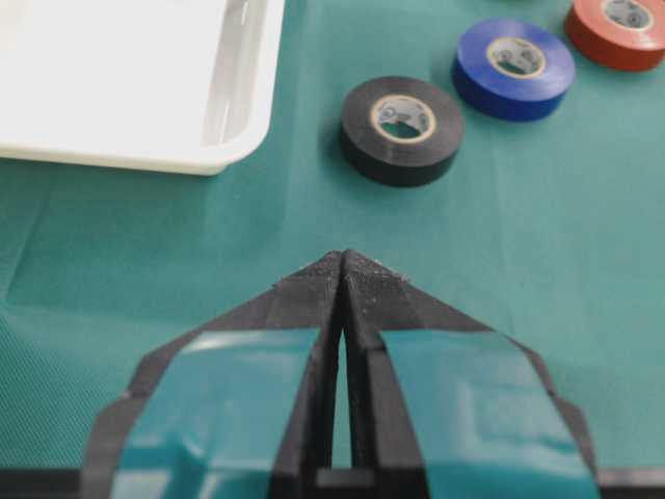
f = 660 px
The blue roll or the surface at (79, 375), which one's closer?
The surface at (79, 375).
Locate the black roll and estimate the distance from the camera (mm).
(402, 130), 382 millimetres
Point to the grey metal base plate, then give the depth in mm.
No grey metal base plate in this image.
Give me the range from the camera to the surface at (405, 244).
340 millimetres.
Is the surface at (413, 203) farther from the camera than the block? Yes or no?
Can't see any block.
